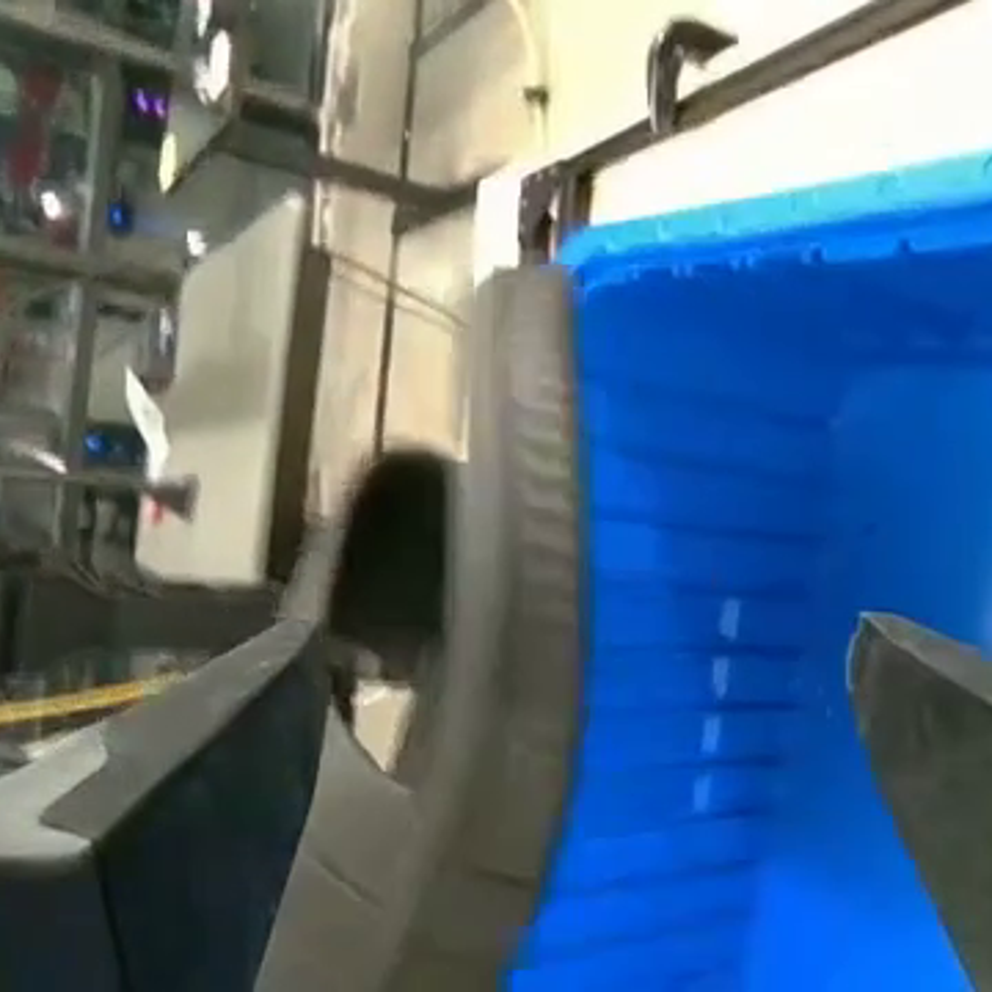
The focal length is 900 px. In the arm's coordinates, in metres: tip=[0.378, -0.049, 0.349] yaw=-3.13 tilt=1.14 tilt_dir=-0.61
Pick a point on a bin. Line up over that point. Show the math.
Bin: pixel (976, 384)
Spot straight below the gripper: right of the picture
Gap right in the picture ≈ -0.160 m
Gap up in the picture ≈ 0.139 m
Picture right, in the arm's axes = (cos(yaw), sin(yaw)) = (cos(-3.13), sin(-3.13)) = (-1.000, -0.012)
Picture up, in the arm's axes = (-sin(yaw), cos(yaw)) = (0.012, -1.000)
Move = gap right × picture right + gap up × picture up = -0.160 × (-1.000, -0.012) + 0.139 × (0.012, -1.000) = (0.162, -0.137) m
Goal = tip + move = (0.378, -0.049) + (0.162, -0.137) = (0.540, -0.186) m
Distance to move = √(0.162² + (-0.137)²) = 0.212 m
Lined up to begin with (within 0.02 m)? 0.212 ≥ 0.02, so no
